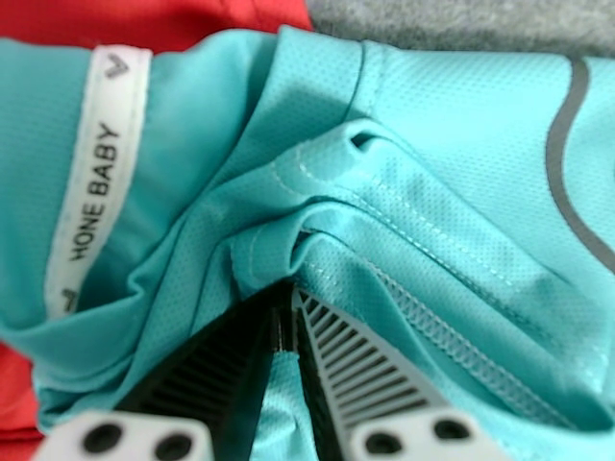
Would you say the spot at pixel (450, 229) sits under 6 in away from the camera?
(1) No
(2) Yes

2

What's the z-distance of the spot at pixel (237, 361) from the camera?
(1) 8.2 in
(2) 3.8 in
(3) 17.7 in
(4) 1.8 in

2

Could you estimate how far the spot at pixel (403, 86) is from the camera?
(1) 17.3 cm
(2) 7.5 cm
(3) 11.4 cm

3

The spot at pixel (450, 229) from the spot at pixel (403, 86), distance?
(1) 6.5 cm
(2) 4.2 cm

2

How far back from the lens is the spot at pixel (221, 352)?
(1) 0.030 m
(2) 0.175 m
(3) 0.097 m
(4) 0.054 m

3

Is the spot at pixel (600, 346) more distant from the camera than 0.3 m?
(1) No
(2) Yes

1

